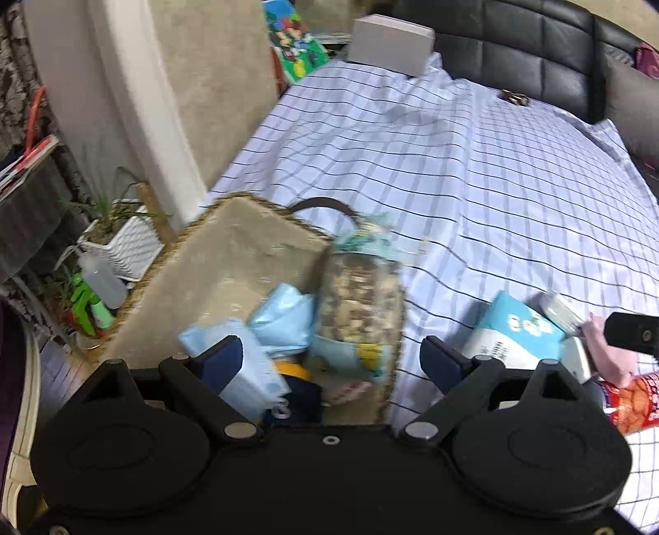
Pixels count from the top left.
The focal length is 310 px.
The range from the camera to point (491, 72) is 866 mm.
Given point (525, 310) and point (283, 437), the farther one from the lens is point (525, 310).
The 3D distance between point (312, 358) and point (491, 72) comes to 1188 mm.
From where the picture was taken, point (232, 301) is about 287 mm away.
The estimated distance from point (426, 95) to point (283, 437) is 697 mm.
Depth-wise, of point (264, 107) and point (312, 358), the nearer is point (312, 358).
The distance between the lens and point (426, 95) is 577 mm.
